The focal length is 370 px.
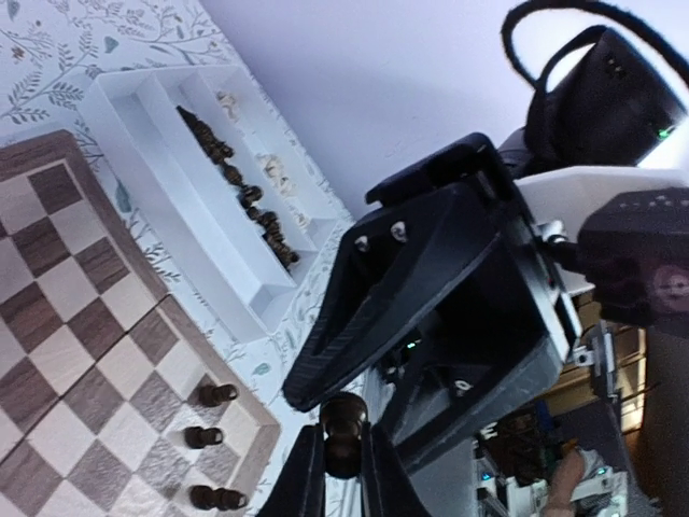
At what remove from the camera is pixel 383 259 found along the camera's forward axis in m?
0.134

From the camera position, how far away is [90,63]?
260mm

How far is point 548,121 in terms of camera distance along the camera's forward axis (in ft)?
0.501

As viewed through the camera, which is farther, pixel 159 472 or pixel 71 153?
pixel 71 153

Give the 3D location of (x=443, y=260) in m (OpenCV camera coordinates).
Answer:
(0.029, 0.002, 0.102)

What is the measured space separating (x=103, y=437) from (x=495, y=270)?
0.680 ft

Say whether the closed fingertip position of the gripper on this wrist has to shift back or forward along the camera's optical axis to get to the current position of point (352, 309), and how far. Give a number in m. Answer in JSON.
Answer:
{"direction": "forward", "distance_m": 0.034}

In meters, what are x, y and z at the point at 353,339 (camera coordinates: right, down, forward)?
(0.003, 0.023, 0.097)

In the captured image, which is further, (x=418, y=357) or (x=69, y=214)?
(x=69, y=214)

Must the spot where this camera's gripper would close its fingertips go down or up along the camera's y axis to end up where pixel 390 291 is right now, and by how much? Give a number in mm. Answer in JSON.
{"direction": "up", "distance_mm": 41}

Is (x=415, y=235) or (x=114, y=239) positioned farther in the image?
(x=114, y=239)

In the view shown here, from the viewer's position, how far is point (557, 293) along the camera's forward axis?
127mm

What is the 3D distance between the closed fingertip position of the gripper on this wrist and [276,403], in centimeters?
24.8

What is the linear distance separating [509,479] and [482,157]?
1117mm

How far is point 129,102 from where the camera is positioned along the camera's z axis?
11.41 inches

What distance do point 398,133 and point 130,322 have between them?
0.552 meters

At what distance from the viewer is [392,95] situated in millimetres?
594

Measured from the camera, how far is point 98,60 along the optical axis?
270 millimetres

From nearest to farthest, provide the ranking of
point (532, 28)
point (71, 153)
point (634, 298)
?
point (634, 298)
point (71, 153)
point (532, 28)

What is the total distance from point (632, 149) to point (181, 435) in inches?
11.49

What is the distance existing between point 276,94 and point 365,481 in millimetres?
656

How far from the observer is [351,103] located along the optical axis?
2.005ft

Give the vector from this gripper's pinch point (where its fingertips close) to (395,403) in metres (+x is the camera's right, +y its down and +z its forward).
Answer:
(0.021, 0.008, 0.043)

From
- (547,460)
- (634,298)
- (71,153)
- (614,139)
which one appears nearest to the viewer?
(634,298)

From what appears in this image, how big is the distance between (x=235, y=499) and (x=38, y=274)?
16.7 cm

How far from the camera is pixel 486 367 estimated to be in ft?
0.413

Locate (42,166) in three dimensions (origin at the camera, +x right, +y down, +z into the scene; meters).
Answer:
(-0.191, -0.055, 0.176)
